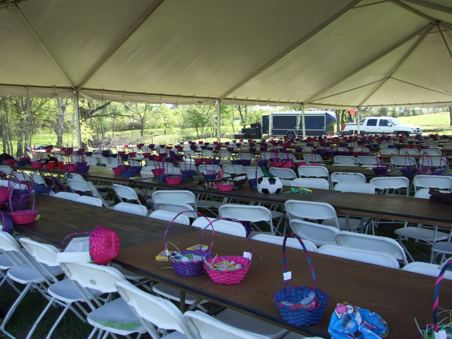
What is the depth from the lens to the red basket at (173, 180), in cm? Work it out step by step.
Edges: (165, 179), (182, 179)
True span across the view ≈ 18.7 cm
Apparent span = 182 − 165 = 17 px
Focal length ≈ 370 px
Distance = focal length × true span ÷ apparent span = 370 × 18.7 ÷ 17 = 407.0 cm
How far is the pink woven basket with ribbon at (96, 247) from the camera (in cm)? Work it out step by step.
Edges: (64, 237), (119, 251)
True span across the view ≈ 26.9 cm
Apparent span = √((119 − 64)² + (251 − 237)²) = 57 px
Distance = focal length × true span ÷ apparent span = 370 × 26.9 ÷ 57 = 174.6 cm
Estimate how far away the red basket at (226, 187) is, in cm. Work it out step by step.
Edges: (216, 185), (234, 187)
True span across the view ≈ 17.1 cm
Apparent span = √((234 − 216)² + (187 − 185)²) = 18 px
Distance = focal length × true span ÷ apparent span = 370 × 17.1 ÷ 18 = 351.5 cm
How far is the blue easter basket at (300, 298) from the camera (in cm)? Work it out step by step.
Edges: (283, 240), (320, 321)
True span across the view ≈ 29.0 cm
Apparent span = √((320 − 283)² + (321 − 240)²) = 89 px
Distance = focal length × true span ÷ apparent span = 370 × 29.0 ÷ 89 = 120.6 cm
